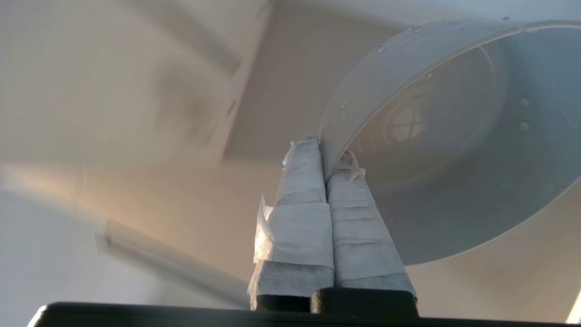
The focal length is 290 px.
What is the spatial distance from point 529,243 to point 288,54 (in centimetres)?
58.0

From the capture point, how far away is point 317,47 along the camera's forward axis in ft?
1.920

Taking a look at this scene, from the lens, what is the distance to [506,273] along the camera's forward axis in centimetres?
54.3

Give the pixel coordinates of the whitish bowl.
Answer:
(454, 145)

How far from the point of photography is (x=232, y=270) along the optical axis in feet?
2.094

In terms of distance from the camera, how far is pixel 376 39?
0.556 metres

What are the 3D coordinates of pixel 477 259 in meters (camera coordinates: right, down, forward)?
(0.350, 0.178, 0.547)

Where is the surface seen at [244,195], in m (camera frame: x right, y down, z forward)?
(-0.102, 0.065, 0.626)

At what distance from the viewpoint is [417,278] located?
562 millimetres

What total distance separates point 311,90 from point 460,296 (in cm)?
49.6

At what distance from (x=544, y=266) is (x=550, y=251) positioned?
0.098ft

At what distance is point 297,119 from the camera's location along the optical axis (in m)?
0.599

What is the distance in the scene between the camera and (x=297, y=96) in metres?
0.597

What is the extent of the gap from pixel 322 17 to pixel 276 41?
103 millimetres

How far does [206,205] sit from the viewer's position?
63.7cm
